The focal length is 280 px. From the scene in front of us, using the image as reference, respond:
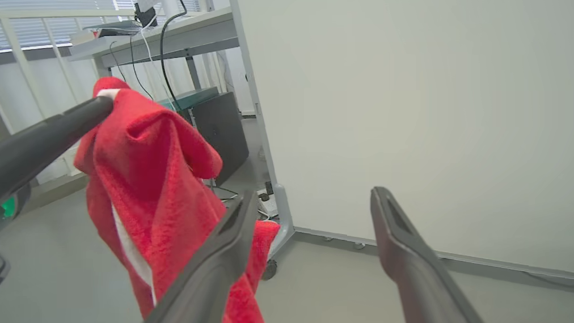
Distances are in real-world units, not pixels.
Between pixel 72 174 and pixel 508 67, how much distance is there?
8.639 feet

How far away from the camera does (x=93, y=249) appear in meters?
1.25

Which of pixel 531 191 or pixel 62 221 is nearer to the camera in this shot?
pixel 531 191

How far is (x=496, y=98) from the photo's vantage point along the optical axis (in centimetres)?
52.4

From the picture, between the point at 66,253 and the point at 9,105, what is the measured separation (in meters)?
1.64

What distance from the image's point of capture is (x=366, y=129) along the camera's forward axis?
691 mm

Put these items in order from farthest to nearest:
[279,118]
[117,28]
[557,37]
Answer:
[117,28]
[279,118]
[557,37]

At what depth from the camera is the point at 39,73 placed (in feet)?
7.44

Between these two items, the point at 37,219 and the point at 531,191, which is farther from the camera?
the point at 37,219

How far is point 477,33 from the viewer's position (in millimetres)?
503

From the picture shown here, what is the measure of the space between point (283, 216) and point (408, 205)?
0.41 metres

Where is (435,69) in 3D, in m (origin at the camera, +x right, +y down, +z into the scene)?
(0.313, -0.194, 0.562)

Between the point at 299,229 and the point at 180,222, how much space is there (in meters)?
0.85

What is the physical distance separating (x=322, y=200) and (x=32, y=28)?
267.8cm

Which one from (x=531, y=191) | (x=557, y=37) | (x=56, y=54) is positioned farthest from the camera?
(x=56, y=54)

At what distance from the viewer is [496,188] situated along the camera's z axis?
0.58 m

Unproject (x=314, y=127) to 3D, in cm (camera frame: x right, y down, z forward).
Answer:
(7.7, -9.5, 76.6)

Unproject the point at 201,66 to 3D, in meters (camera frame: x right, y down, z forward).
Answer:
(-0.882, -0.983, 2.989)

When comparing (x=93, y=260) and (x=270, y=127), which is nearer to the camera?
(x=270, y=127)

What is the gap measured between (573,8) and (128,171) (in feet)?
2.22

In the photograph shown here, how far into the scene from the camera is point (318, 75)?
2.311 feet

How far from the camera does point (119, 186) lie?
5.58 inches

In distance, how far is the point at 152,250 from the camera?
0.14m
